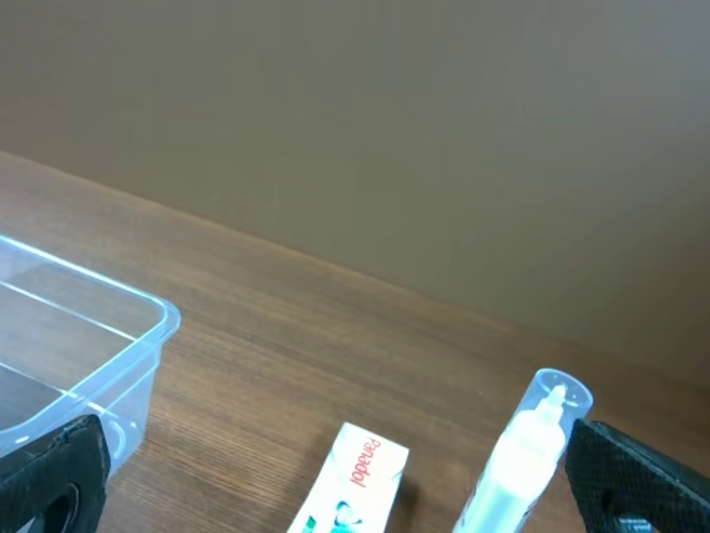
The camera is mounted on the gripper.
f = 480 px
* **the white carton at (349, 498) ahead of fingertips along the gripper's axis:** 130 millimetres
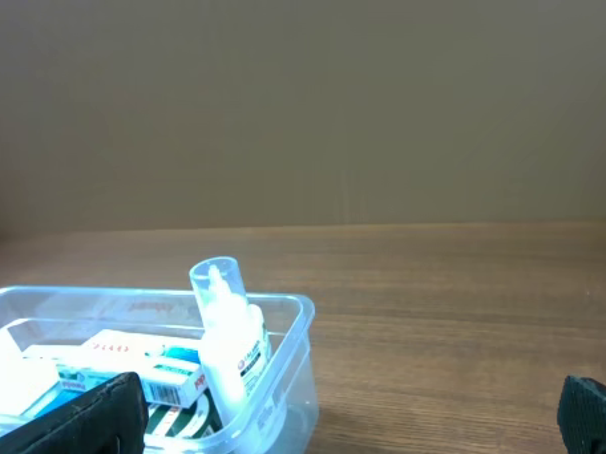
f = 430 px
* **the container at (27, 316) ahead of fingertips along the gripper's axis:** 255 millimetres
